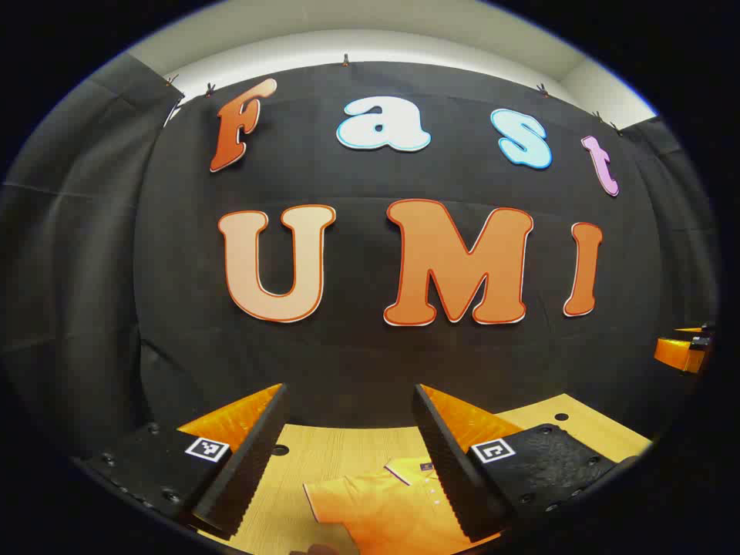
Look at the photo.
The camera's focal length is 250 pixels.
lens-to-point (440, 348) distance ... 22.2 inches
point (281, 102) observed depth ... 21.5 inches
lens-to-point (264, 450) distance ... 3.2 inches
